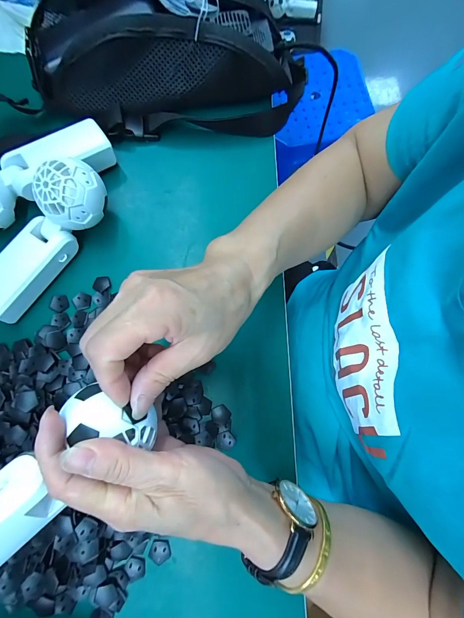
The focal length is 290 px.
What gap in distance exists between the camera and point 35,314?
0.29 m

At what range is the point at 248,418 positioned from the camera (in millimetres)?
276

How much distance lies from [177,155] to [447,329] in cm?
32.6

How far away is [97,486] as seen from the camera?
0.15 meters

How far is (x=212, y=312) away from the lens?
0.17 meters

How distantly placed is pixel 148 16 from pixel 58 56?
9.9 cm

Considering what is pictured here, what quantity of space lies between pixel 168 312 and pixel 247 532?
13.5 centimetres

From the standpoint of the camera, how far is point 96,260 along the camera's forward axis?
312 millimetres

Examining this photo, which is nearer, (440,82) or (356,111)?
(440,82)

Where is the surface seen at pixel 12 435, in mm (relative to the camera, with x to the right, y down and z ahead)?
(-200, 116, 246)

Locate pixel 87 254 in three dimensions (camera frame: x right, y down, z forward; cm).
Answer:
(-15.6, -5.6, 31.3)

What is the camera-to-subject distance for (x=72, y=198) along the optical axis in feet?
0.88

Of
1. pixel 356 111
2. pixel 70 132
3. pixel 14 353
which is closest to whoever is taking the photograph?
pixel 14 353

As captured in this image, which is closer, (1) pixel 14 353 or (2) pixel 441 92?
(2) pixel 441 92

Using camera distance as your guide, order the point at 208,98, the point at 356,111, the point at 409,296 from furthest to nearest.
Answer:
the point at 356,111, the point at 208,98, the point at 409,296

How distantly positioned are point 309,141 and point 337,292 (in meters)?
0.59

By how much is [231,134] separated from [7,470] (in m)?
0.39

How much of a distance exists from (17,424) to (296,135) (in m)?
0.80

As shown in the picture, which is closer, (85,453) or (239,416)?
(85,453)

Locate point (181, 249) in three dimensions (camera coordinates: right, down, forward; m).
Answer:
(-0.056, -0.062, 0.322)

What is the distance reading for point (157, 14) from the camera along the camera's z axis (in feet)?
1.01

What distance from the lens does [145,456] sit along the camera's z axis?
0.506 feet

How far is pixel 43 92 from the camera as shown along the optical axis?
1.108 ft
